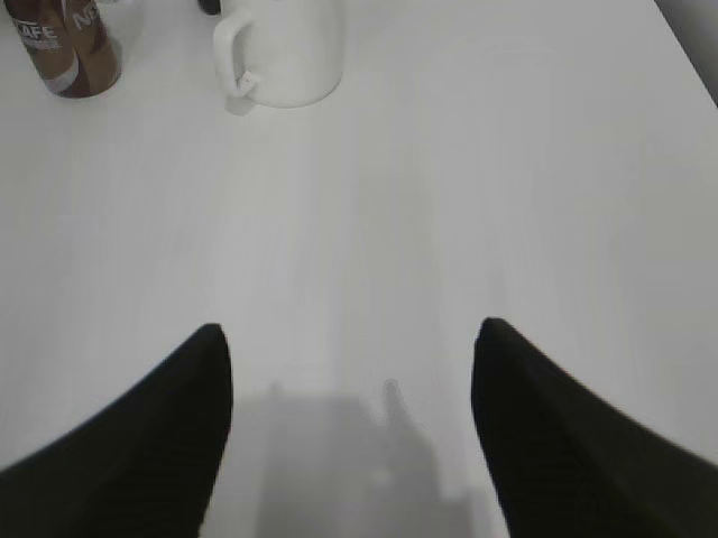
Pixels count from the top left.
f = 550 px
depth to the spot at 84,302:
281 mm
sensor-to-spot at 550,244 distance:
309 mm
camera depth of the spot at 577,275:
297 mm
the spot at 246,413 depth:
247 mm
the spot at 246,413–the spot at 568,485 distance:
193 mm
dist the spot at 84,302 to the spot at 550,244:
249 mm
